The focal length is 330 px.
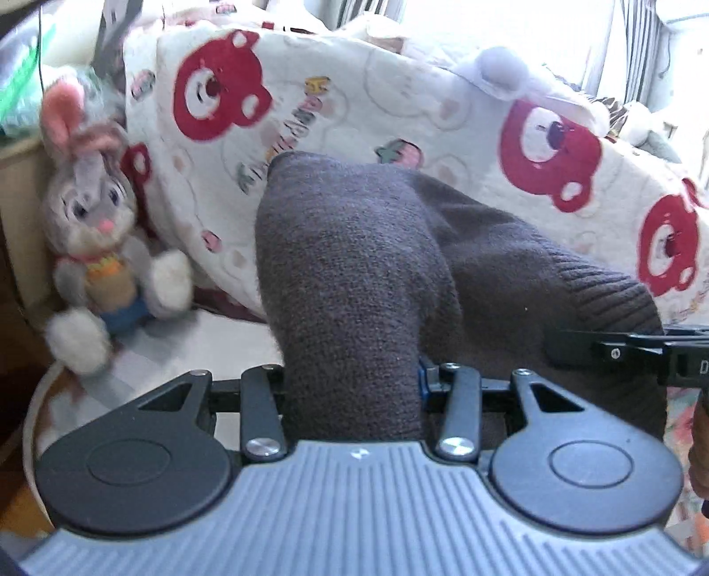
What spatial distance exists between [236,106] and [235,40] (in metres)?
0.154

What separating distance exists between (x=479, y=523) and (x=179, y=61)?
0.782 metres

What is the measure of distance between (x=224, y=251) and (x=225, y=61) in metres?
0.375

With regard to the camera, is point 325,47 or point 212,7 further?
point 212,7

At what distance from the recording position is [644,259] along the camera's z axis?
1.569 ft

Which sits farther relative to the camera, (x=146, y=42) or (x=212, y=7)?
(x=212, y=7)

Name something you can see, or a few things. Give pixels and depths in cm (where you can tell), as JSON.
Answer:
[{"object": "plush rabbit", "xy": [95, 248], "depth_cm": 41.5}, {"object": "bear-print quilt", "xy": [399, 120], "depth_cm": 50.1}, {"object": "brown knit sweater", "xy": [355, 275]}]

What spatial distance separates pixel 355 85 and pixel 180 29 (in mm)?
460

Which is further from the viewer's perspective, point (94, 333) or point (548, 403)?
point (94, 333)

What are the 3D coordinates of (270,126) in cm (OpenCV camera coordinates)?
(-15.6, -25.5, 52.5)

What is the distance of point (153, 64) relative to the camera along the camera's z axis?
19.78 inches

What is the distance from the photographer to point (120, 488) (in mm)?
39

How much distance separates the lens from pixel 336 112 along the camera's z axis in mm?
512

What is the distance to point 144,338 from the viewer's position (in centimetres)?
50.0

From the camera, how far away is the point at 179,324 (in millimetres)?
522

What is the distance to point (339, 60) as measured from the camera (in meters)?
0.488

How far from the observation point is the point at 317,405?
3.48 inches

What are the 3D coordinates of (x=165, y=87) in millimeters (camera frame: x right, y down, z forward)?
(-397, -380, 516)
